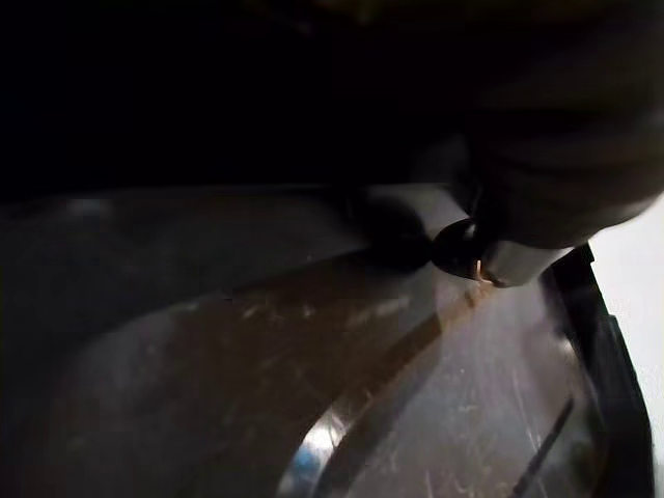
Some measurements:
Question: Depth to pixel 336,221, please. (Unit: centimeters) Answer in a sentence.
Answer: The range from the camera to pixel 336,221 is 9.9 cm.

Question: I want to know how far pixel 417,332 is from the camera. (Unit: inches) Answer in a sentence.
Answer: Relative to the camera, pixel 417,332 sits at a depth of 3.9 in.

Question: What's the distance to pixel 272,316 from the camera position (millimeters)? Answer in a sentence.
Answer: Relative to the camera, pixel 272,316 sits at a depth of 74 mm.

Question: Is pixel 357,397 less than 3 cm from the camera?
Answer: no

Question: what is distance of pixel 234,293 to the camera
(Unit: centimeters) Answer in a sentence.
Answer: Measured from the camera, pixel 234,293 is 7.0 cm away.

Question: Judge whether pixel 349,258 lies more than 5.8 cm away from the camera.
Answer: yes

